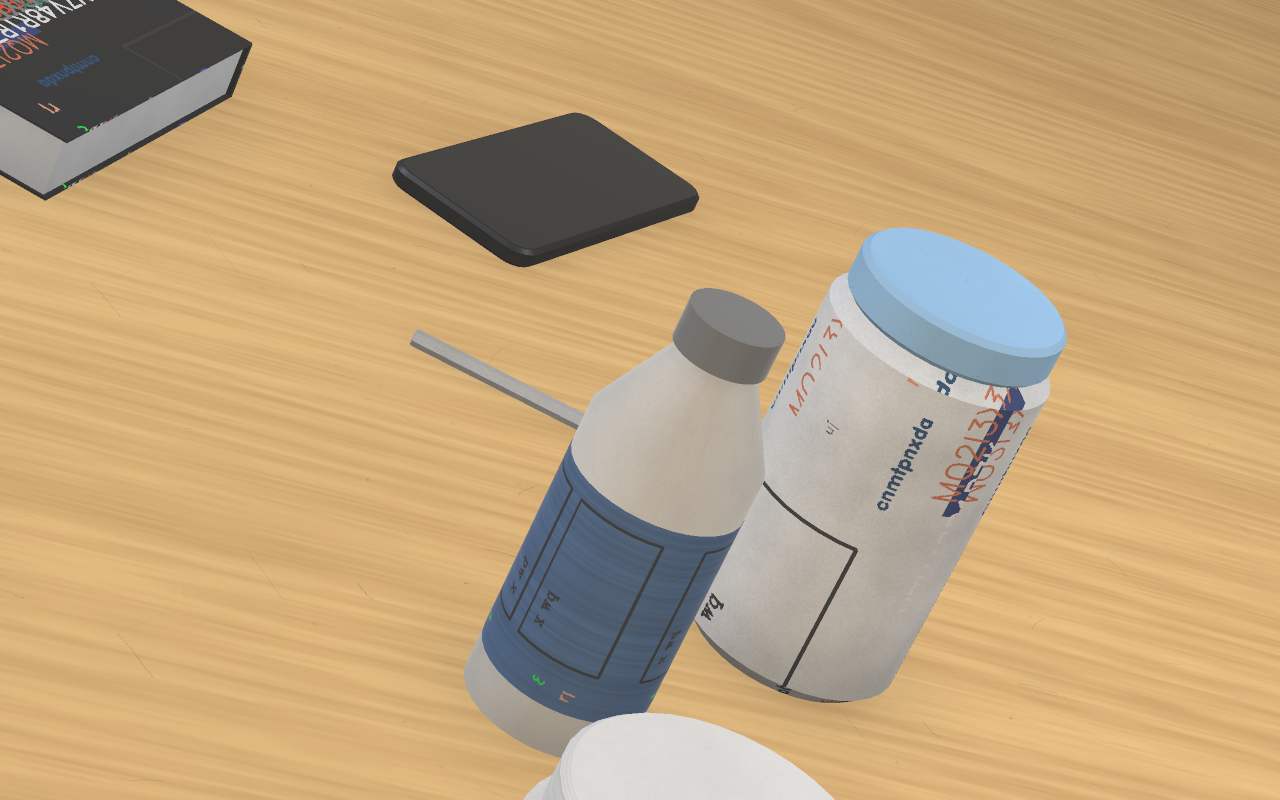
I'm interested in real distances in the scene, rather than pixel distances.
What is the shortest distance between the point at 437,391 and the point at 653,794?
44.6 centimetres

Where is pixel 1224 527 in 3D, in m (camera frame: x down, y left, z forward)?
(0.051, -0.233, 1.335)

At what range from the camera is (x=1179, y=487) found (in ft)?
4.429

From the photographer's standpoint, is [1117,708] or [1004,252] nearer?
[1117,708]

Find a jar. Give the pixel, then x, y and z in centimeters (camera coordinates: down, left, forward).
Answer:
(880,463), at (2.0, -7.5, 104.0)

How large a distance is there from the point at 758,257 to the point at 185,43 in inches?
10.17

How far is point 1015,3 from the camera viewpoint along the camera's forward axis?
1.793m

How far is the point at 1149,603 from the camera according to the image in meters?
1.250

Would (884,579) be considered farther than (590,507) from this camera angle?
Yes

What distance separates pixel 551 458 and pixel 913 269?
0.561ft

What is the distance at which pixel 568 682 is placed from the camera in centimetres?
98.9

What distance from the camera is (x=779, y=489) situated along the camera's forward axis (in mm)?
1061

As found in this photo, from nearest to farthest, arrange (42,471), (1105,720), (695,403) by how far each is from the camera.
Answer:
1. (695,403)
2. (42,471)
3. (1105,720)

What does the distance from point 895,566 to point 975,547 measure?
17.8 cm

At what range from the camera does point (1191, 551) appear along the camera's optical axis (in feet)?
4.277

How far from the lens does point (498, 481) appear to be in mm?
1128

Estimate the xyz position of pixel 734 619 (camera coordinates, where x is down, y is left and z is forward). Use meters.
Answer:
(0.071, -0.030, 1.077)

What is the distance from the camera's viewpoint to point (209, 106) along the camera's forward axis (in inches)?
50.35
